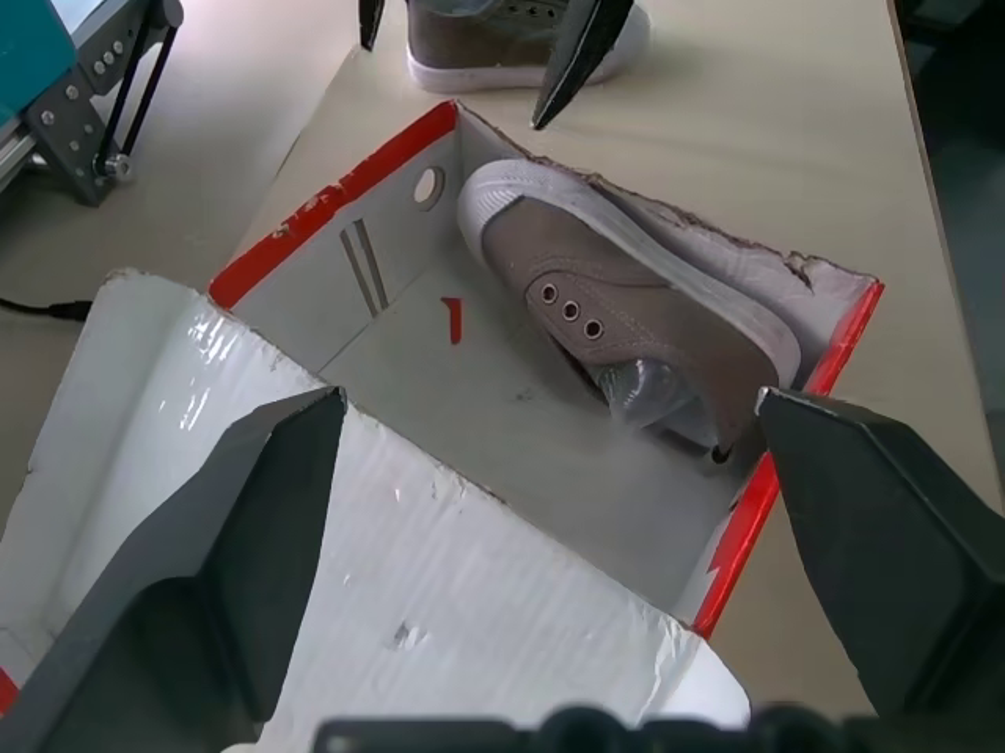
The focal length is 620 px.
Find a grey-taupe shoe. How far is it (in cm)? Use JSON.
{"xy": [679, 349], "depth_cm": 22.6}
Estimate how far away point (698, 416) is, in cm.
23.4
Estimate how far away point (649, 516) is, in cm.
25.2
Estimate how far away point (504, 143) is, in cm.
26.8
